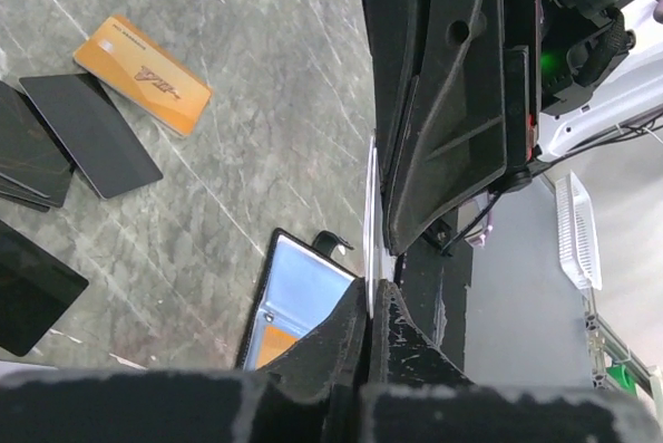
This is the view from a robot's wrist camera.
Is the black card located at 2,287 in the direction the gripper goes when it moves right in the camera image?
No
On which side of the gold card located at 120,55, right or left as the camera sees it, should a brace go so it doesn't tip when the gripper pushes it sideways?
Left
